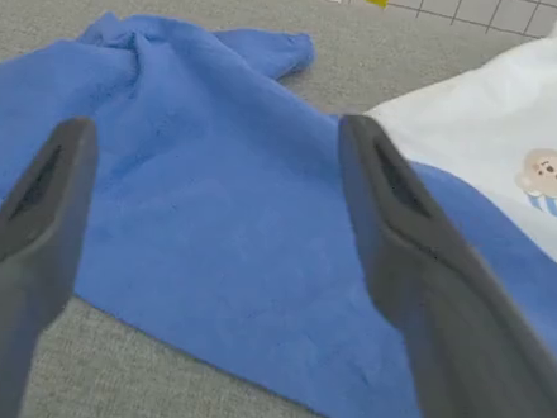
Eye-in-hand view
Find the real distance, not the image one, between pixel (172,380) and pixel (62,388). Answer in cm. roughly 3.1cm
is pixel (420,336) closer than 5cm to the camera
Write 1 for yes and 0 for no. 0
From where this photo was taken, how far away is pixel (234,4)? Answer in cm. Roughly 35.9cm.
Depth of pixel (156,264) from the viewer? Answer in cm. Approximately 21.0cm.
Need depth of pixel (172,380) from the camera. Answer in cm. It's roughly 18.7cm from the lens.
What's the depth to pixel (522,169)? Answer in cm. 27.5cm or so.
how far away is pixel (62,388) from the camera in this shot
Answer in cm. The camera is 17.9cm from pixel (62,388).
